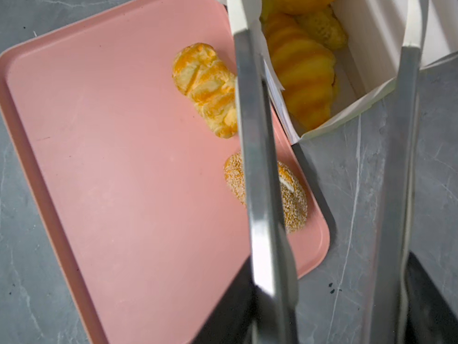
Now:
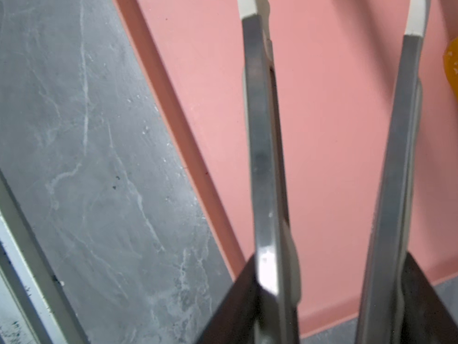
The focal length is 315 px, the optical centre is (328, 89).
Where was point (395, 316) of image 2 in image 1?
on the gripper
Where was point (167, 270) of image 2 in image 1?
out of view
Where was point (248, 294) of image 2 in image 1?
on the gripper
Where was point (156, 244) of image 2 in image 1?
[38, 332]
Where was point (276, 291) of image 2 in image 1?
on the gripper
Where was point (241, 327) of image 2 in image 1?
on the gripper
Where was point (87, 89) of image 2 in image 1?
out of view
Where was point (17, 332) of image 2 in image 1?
out of view
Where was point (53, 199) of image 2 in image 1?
out of view
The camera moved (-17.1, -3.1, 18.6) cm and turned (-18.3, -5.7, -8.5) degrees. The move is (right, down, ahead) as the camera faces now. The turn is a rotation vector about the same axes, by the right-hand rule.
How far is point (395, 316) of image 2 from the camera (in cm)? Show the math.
In image 1: it moves with the camera, so can't triangulate
Depth ≈ 7.2 cm
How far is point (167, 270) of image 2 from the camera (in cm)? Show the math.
In image 1: out of view, so can't triangulate
Depth ≈ 23.3 cm
